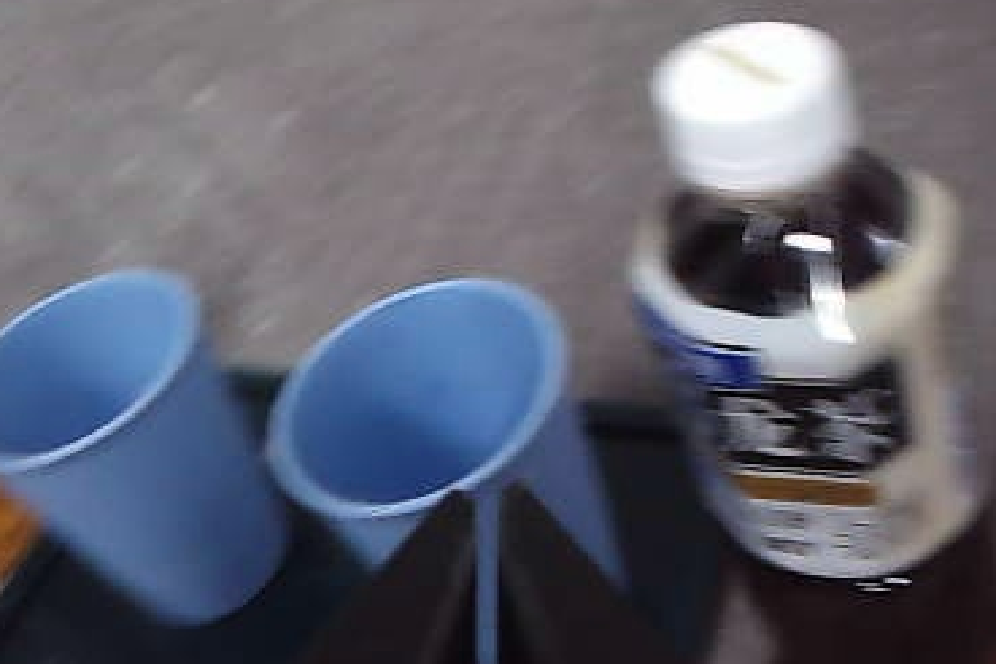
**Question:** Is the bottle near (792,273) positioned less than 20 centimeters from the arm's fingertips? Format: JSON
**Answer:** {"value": true}

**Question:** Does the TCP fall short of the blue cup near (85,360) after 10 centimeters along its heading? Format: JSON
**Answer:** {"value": true}

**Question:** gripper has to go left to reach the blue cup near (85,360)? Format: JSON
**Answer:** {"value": true}

